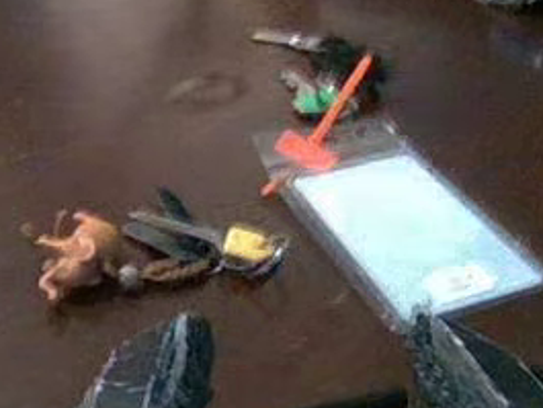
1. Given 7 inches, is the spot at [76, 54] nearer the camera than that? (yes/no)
No
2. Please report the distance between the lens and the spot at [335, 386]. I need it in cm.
Its depth is about 24.9 centimetres.
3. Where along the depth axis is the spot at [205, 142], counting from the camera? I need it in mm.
The camera is 370 millimetres from the spot at [205, 142].
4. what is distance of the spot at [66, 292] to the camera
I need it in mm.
Somewhere near 281 millimetres.
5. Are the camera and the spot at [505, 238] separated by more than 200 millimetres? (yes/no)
Yes
